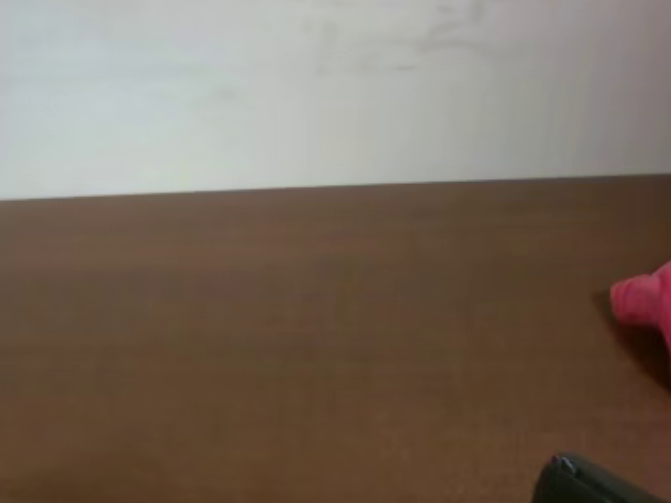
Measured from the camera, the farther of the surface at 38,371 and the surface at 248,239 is the surface at 248,239.
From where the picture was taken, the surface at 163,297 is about 44.5 centimetres away.
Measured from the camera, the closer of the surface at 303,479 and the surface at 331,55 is the surface at 303,479.
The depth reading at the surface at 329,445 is 32.1 centimetres.
